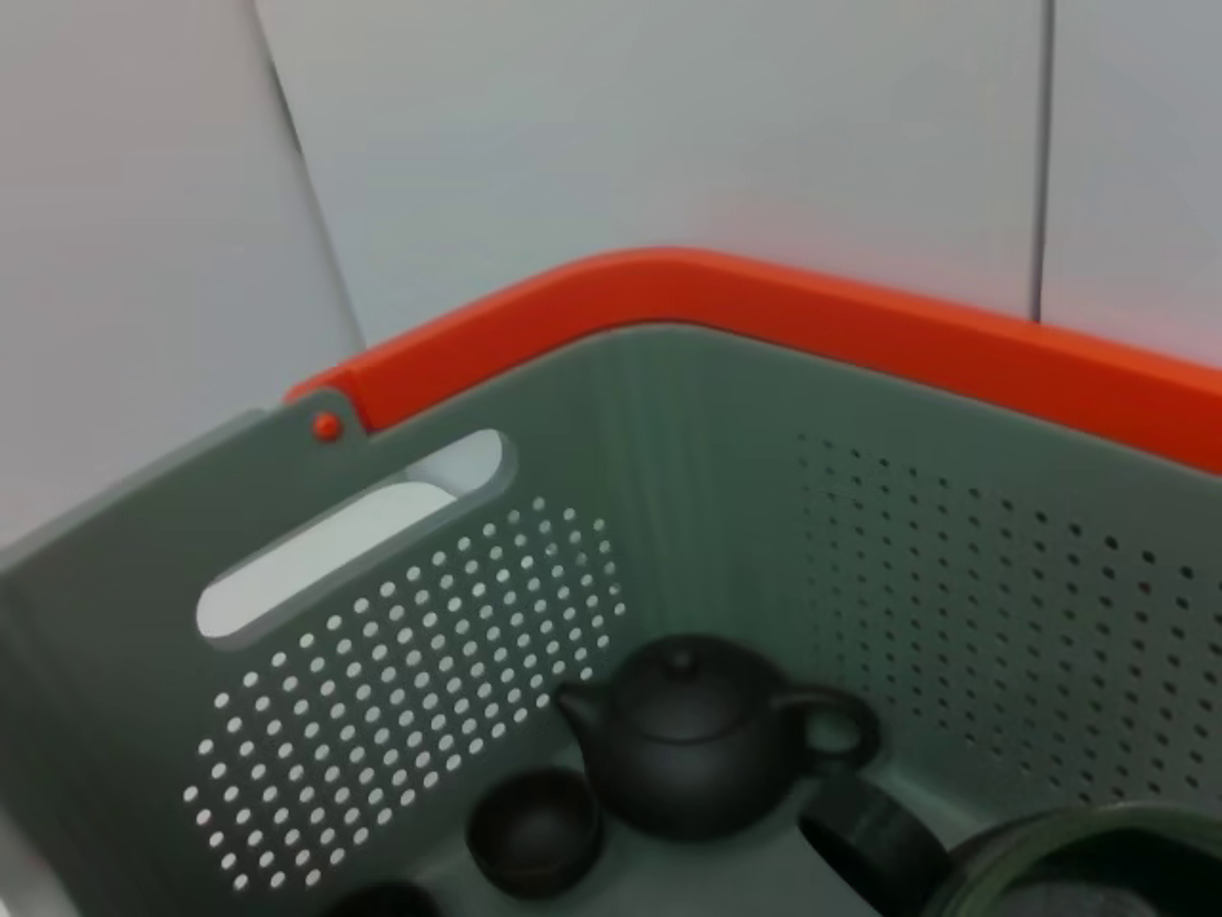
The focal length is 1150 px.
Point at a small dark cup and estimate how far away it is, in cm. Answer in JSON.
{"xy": [537, 831], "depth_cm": 42.6}
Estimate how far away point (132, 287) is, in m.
0.578
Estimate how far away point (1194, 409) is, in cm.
28.0
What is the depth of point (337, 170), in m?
0.582
